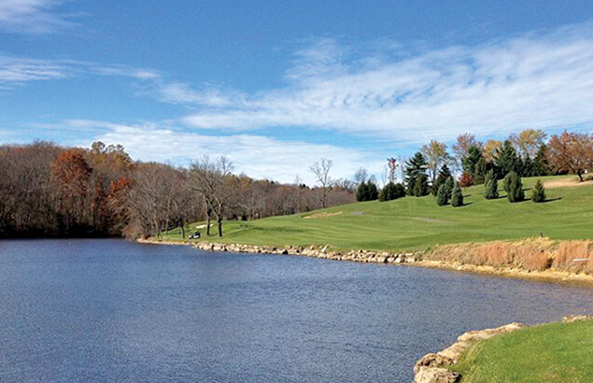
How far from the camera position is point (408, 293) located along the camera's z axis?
30450mm

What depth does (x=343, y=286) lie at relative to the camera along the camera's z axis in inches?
1360

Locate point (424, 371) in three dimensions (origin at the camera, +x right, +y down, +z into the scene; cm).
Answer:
(282, 397, 1316)

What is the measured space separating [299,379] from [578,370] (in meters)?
7.45

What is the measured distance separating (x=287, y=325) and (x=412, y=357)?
21.9 feet

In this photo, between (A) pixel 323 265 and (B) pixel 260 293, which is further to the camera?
(A) pixel 323 265

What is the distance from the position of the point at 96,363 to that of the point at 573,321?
44.5 ft

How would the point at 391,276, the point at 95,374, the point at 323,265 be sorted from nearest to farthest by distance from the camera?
the point at 95,374 → the point at 391,276 → the point at 323,265

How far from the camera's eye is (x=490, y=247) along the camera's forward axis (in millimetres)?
42224

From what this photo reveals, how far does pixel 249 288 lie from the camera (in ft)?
115

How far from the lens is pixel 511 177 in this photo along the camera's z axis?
76434mm

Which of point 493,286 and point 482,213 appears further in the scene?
point 482,213

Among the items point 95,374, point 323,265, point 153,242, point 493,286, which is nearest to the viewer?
point 95,374

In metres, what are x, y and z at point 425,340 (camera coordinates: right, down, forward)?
(4.20, 4.86, 19.47)

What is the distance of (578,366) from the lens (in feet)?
35.5

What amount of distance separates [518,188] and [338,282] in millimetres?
46394

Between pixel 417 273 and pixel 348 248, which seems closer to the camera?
pixel 417 273

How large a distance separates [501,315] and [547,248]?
16.9 meters

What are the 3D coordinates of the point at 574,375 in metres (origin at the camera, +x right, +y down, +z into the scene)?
(5.00, 3.30, 10.49)

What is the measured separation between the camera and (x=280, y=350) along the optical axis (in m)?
19.0

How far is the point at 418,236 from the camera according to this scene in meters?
55.6

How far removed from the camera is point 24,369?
58.2 feet

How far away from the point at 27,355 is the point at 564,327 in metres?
15.6
